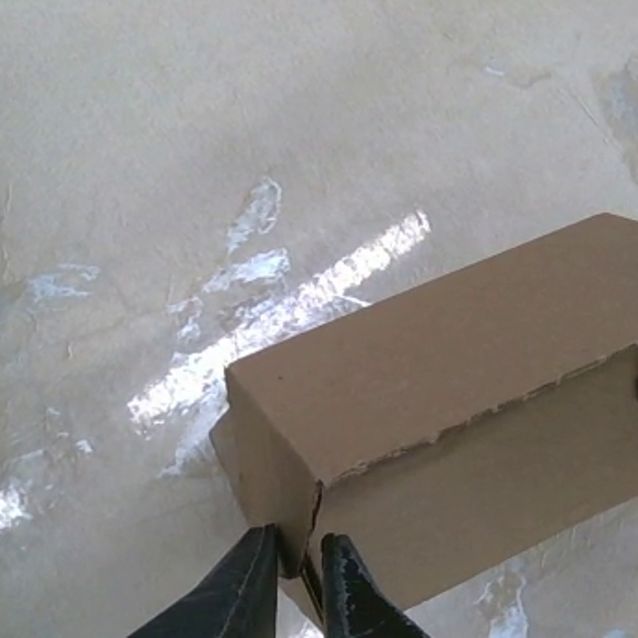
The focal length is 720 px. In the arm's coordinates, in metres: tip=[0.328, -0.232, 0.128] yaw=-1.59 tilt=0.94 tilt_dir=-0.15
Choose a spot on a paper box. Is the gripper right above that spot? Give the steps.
Paper box: at (476, 411)
Where the gripper would land: (299, 544)
Error right in the picture ≈ 0.029 m
Error up in the picture ≈ 0.025 m
Picture right, in the arm's axes = (cos(yaw), sin(yaw)) = (cos(-1.59), sin(-1.59)) = (-0.019, -1.000)
Picture up, in the arm's axes = (-sin(yaw), cos(yaw)) = (1.000, -0.019)
Move = error right · picture right + error up · picture up = 0.029 · (-0.019, -1.000) + 0.025 · (1.000, -0.019) = (0.024, -0.029) m
New position = tip + move = (0.328, -0.232) + (0.024, -0.029) = (0.352, -0.261) m
Length of the move = √(0.024² + (-0.029)²) = 0.038 m
Lined up (within 0.02 m)? 0.038 ≥ 0.02, so no
